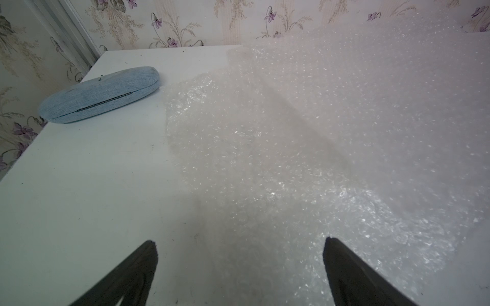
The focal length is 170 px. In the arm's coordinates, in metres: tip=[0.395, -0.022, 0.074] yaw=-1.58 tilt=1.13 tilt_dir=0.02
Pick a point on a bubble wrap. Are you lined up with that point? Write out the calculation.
Bubble wrap: at (318, 132)
Where the gripper would land if lowered straight down: (247, 263)
Gap right in the picture: about 0.091 m
Gap up in the picture: about 0.130 m
Picture right, in the arm's axes = (cos(yaw), sin(yaw)) = (cos(-1.58), sin(-1.58)) = (-0.009, -1.000)
Picture up, in the arm's axes = (-sin(yaw), cos(yaw)) = (1.000, -0.009)
Move = gap right * picture right + gap up * picture up = 0.091 * (-0.009, -1.000) + 0.130 * (1.000, -0.009) = (0.129, -0.092) m
Goal = tip + move = (0.395, -0.022) + (0.129, -0.092) = (0.524, -0.114) m
Length of the move = sqrt(0.129^2 + (-0.092)^2) = 0.158 m
Lined up (within 0.02 m)? 0.158 >= 0.02, so no
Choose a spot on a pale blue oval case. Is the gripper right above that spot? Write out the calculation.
Pale blue oval case: at (100, 93)
Where the gripper would land if lowered straight down: (247, 263)
Gap right in the picture: about -0.208 m
Gap up in the picture: about 0.195 m
Picture right, in the arm's axes = (cos(yaw), sin(yaw)) = (cos(-1.58), sin(-1.58)) = (-0.009, -1.000)
Picture up, in the arm's axes = (-sin(yaw), cos(yaw)) = (1.000, -0.009)
Move = gap right * picture right + gap up * picture up = -0.208 * (-0.009, -1.000) + 0.195 * (1.000, -0.009) = (0.197, 0.206) m
Goal = tip + move = (0.395, -0.022) + (0.197, 0.206) = (0.592, 0.184) m
Length of the move = sqrt(0.197^2 + 0.206^2) = 0.285 m
Lined up (within 0.02 m)? 0.285 >= 0.02, so no
